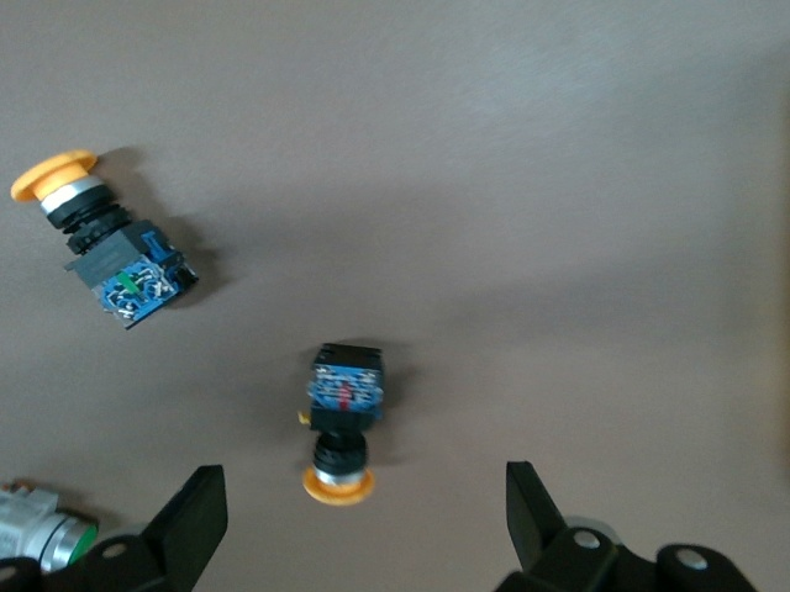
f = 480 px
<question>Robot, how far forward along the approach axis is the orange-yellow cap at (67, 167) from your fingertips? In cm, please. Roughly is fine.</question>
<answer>6 cm.</answer>
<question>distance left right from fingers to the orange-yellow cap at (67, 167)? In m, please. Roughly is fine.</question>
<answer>Left by 0.14 m.</answer>
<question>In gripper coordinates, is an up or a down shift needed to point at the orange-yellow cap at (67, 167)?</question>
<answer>Up.</answer>
